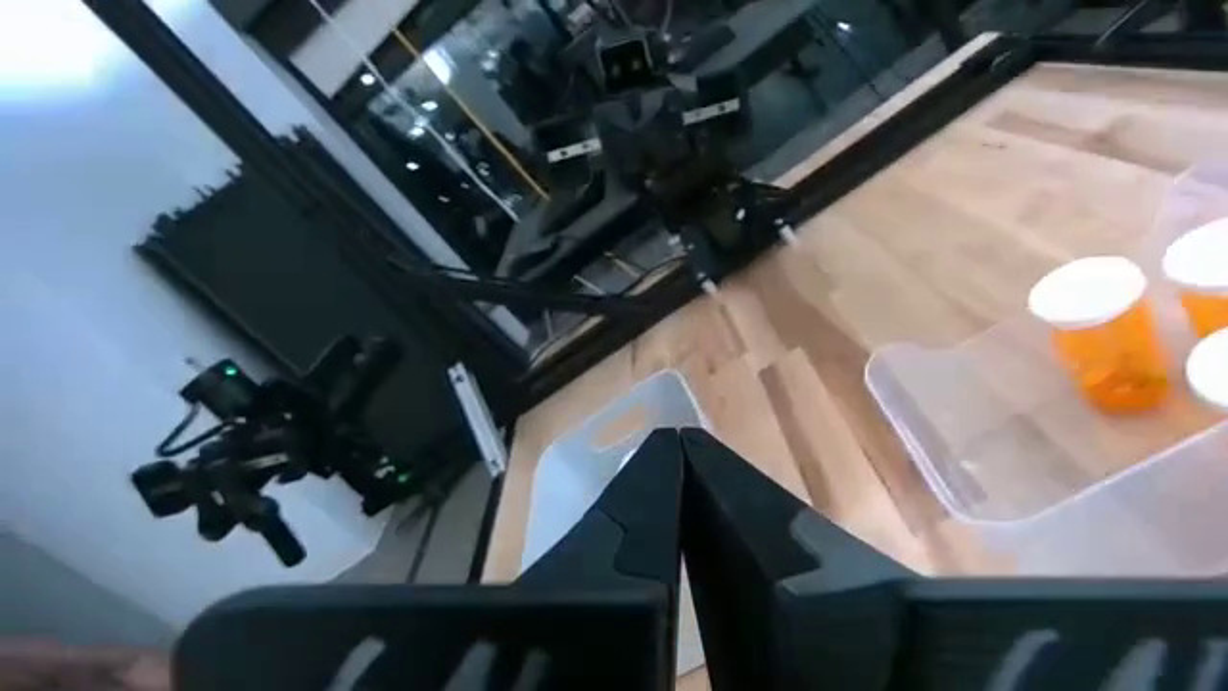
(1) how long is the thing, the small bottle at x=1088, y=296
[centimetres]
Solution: ~8.0 cm
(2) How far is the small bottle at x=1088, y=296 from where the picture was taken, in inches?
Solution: ~11.4 in
